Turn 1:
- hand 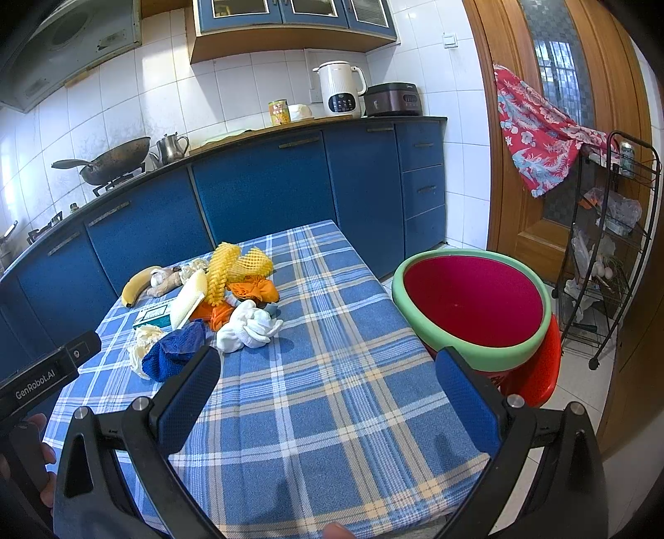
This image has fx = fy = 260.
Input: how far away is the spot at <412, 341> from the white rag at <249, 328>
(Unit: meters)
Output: 0.167 m
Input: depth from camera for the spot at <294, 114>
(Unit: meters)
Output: Estimated at 0.970 m.
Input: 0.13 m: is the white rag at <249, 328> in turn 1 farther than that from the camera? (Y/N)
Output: Y
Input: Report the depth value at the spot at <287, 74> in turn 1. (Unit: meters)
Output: The depth is 1.072 m.
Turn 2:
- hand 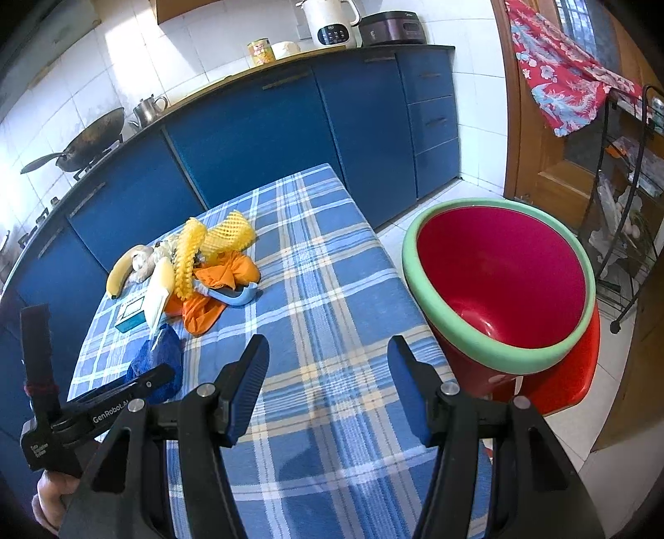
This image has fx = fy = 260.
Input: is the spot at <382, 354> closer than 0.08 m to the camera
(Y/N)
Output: N
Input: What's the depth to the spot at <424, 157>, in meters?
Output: Somewhere near 1.043 m.
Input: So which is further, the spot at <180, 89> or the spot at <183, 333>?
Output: The spot at <180, 89> is the more distant one.
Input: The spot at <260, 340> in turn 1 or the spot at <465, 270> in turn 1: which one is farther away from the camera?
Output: That's the spot at <465, 270> in turn 1.
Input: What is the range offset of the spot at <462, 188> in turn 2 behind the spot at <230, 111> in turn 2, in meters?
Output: My estimate is 0.668 m.
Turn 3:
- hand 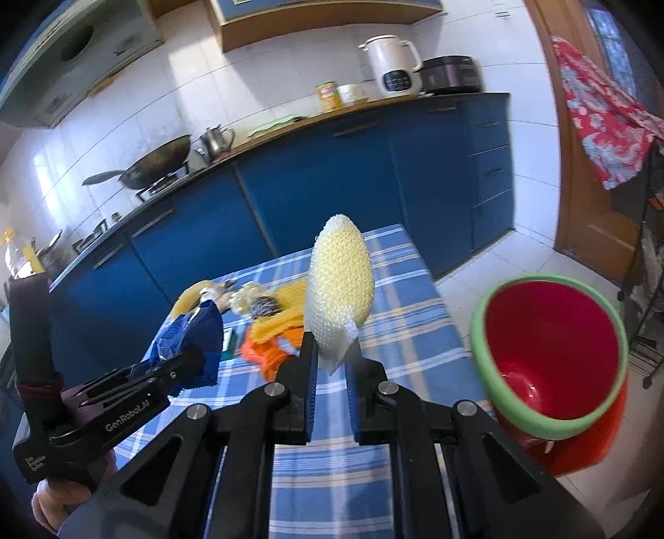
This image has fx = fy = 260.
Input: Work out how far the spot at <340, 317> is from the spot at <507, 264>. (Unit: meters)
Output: My estimate is 1.270 m.
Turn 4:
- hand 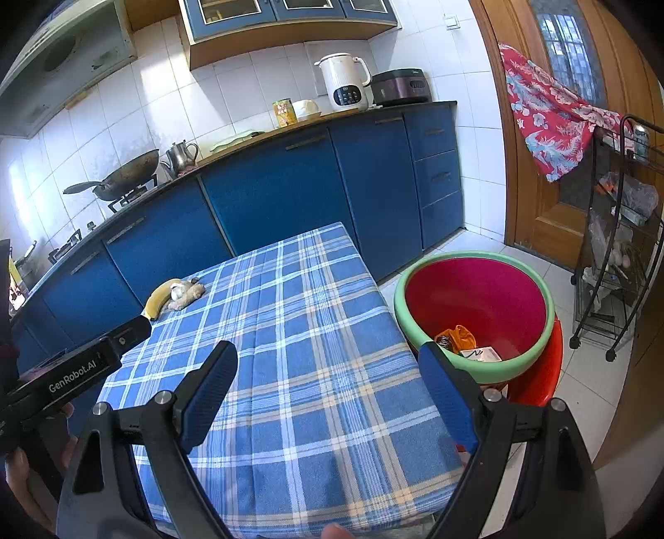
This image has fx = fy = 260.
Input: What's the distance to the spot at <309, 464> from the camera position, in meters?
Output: About 0.184 m.
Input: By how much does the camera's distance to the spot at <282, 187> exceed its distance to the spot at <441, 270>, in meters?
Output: My estimate is 0.383 m.
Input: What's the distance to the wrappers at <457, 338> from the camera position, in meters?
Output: Depth: 0.486 m.
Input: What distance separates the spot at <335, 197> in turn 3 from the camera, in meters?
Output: I'd estimate 0.763 m.
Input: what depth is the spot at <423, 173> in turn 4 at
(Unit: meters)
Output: 1.096 m, roughly.
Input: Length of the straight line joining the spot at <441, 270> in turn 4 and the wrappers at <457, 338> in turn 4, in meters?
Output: Estimated: 0.172 m.
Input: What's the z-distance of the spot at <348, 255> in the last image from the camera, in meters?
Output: The depth is 0.462 m.
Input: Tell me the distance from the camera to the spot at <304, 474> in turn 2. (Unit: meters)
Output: 0.131 m or so.
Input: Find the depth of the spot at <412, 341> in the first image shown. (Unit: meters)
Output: That's 0.240 m.
